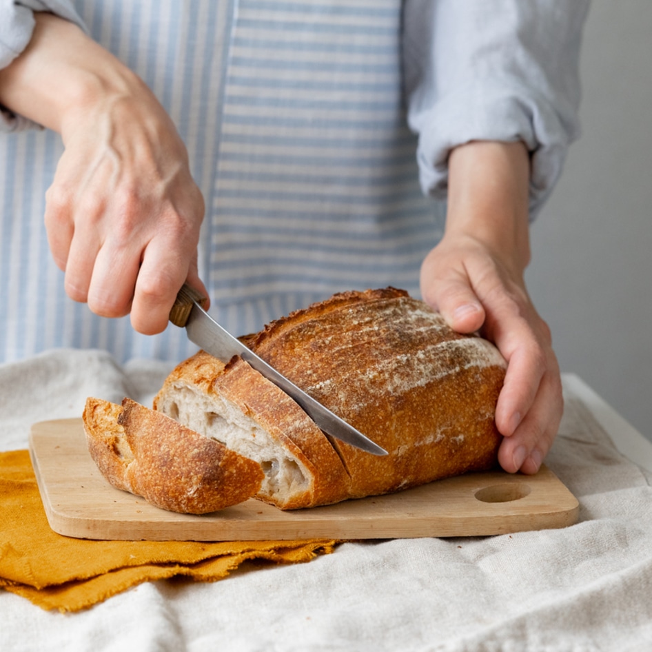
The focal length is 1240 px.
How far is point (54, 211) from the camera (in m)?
0.849
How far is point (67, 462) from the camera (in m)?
0.879
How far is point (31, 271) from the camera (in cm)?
115.1
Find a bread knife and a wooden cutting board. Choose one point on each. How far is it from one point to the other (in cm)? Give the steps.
Bread knife: pixel (233, 347), depth ≈ 85.1 cm
Wooden cutting board: pixel (257, 518), depth ≈ 80.1 cm
Offset across the image ≈ 11.1 cm
Depth offset = 85.1 − 80.1 = 5.0 cm
Distance = √(offset across the image² + depth offset²) = √(11.1² + 5.0²) = 12.2 cm
